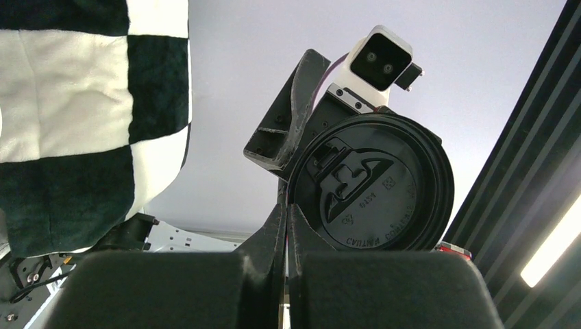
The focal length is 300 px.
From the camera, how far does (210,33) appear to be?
25.39 inches

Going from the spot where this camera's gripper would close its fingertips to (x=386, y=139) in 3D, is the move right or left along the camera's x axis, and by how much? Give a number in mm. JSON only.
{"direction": "right", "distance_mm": 52}

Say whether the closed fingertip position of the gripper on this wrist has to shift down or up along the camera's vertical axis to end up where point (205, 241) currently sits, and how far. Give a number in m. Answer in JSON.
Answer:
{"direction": "down", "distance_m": 0.117}

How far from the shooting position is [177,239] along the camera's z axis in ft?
1.713

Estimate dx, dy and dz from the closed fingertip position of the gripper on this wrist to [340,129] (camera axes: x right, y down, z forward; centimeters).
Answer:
(2.7, -3.8, 0.5)

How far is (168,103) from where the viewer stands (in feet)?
1.473

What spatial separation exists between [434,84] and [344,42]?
0.246 metres

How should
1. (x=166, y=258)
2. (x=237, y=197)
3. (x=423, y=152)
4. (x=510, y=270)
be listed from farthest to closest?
(x=510, y=270) > (x=237, y=197) > (x=423, y=152) > (x=166, y=258)

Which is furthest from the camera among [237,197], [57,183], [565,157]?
[565,157]

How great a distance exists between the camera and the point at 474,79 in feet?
2.319

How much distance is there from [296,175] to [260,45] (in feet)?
1.894

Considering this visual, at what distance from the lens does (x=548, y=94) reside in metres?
1.722

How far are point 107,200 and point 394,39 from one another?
41.3cm

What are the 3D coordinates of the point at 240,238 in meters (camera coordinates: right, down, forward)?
(-0.156, 0.218, 0.901)

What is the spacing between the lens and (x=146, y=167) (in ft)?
1.472

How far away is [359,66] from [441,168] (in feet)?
0.470

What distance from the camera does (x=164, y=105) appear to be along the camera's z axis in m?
0.441

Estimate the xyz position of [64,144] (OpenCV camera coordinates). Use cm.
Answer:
(-27.7, -2.8, 35.5)

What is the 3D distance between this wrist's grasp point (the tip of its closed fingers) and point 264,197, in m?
0.712

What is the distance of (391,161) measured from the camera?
0.521 ft

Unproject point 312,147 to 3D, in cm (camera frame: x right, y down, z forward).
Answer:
(1.1, -1.0, 15.4)

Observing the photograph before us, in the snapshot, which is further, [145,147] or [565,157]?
[565,157]

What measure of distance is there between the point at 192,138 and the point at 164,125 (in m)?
0.311

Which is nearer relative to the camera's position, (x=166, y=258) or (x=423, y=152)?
(x=166, y=258)

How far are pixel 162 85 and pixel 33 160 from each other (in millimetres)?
181

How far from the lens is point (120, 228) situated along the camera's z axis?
1.597ft

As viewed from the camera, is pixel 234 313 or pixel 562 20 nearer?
pixel 234 313
